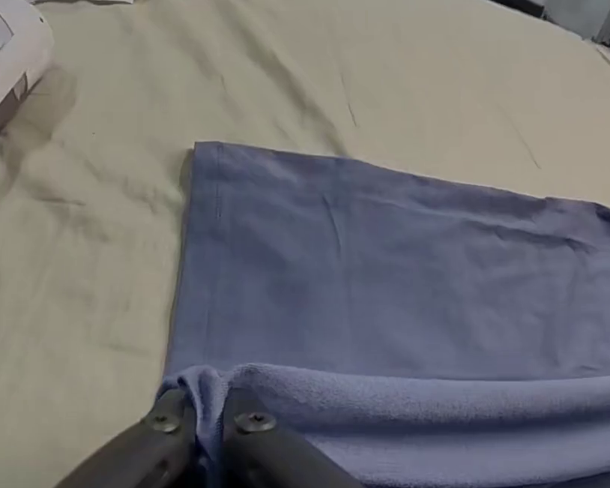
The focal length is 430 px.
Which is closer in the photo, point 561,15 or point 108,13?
point 108,13

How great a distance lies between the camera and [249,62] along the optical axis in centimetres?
38.3

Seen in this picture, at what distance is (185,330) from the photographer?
0.211 meters

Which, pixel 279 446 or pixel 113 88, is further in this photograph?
pixel 113 88

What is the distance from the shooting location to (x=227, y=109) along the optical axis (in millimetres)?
329

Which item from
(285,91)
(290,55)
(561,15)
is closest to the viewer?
(285,91)

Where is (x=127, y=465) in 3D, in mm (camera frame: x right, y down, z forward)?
(-32, 44, 70)

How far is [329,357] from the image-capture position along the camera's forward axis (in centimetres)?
22.3

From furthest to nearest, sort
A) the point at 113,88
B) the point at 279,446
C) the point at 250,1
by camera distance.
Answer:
the point at 250,1 → the point at 113,88 → the point at 279,446

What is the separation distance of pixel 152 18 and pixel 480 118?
1.244ft

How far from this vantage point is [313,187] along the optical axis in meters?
0.297

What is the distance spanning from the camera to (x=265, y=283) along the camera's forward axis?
9.47 inches

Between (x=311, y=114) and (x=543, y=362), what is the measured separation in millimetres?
264

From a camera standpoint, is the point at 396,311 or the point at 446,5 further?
the point at 446,5

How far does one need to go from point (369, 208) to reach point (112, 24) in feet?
1.107

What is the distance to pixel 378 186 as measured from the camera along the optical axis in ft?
1.030

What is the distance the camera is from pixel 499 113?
453 millimetres

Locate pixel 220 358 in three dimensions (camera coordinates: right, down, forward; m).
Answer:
(-0.041, 0.058, 0.208)

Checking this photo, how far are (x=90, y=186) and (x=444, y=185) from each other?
0.873ft

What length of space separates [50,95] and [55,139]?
0.203 feet

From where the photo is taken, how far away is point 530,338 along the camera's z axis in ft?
0.884

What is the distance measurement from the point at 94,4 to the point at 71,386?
448 millimetres

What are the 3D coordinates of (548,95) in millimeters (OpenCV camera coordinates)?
(368, -203, 545)
